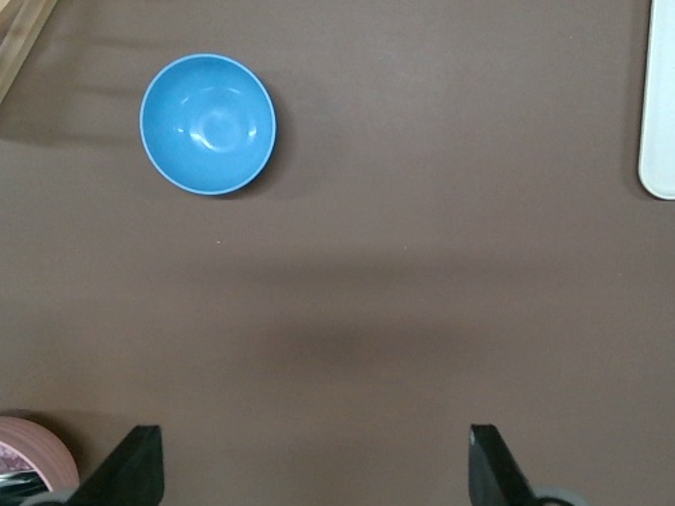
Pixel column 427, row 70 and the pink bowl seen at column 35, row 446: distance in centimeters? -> 57.7cm.
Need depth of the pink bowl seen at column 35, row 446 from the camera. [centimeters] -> 57.0cm.
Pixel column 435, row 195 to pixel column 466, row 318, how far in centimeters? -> 14.1cm.
